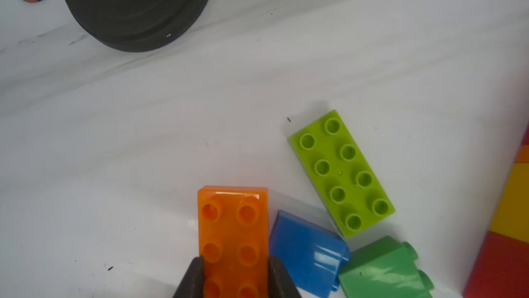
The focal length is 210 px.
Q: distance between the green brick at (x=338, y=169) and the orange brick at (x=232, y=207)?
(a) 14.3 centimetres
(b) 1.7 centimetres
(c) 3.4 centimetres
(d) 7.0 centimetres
d
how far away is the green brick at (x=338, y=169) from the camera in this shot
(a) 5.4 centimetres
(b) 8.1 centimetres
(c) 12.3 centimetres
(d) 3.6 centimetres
c
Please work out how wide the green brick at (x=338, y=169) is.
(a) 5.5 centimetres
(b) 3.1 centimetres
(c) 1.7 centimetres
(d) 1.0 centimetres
b
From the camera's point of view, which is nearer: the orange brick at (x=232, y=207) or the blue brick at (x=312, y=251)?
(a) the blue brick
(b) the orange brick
b
